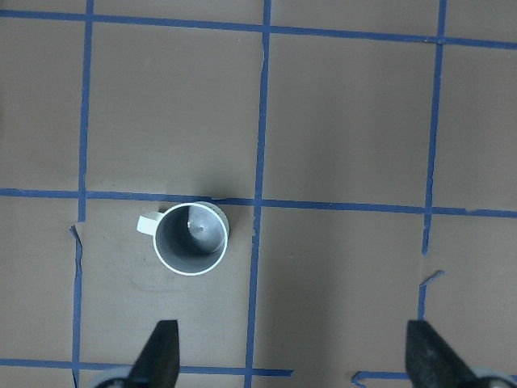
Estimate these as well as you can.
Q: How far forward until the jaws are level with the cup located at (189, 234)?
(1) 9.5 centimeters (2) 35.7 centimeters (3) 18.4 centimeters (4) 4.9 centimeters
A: (2) 35.7 centimeters
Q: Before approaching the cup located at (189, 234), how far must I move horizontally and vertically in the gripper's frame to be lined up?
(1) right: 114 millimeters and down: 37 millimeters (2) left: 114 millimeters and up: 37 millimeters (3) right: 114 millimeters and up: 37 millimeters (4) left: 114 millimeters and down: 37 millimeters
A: (4) left: 114 millimeters and down: 37 millimeters
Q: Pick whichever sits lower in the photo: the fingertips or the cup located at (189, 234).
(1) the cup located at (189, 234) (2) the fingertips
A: (2) the fingertips
